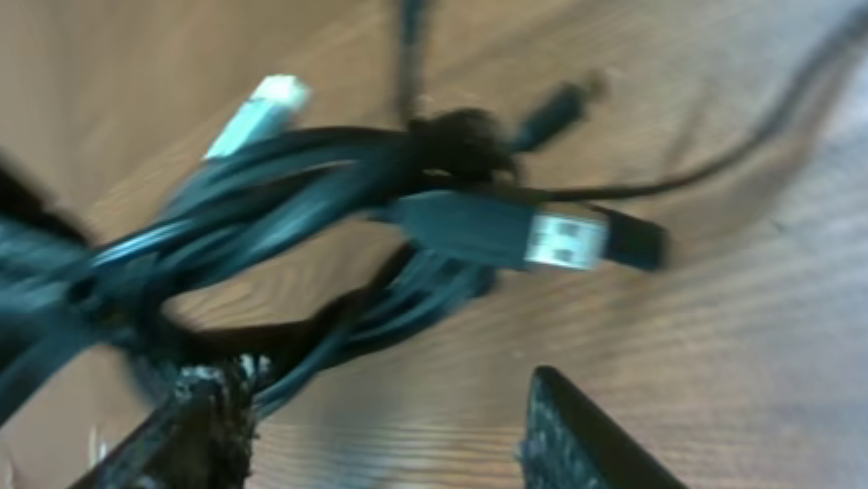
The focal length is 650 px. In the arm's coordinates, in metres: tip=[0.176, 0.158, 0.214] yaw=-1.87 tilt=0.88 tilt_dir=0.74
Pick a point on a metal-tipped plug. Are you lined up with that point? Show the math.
Metal-tipped plug: at (589, 240)
Spot straight below the gripper: (815, 239)
Error right in the picture ≈ 0.002 m
Error up in the picture ≈ 0.018 m
Picture right, in the arm's axes = (cos(yaw), sin(yaw)) = (cos(-1.87), sin(-1.87)) = (-0.295, -0.956)
Picture up, in the arm's axes = (-sin(yaw), cos(yaw)) = (0.956, -0.295)
Move = error right · picture right + error up · picture up = 0.002 · (-0.295, -0.956) + 0.018 · (0.956, -0.295) = (0.017, -0.007) m
New position = tip + move = (0.176, 0.158) + (0.017, -0.007) = (0.193, 0.151) m
Distance to move = √(0.017² + (-0.007)²) = 0.018 m
Lined up (within 0.02 m)? 0.018 < 0.02, so yes
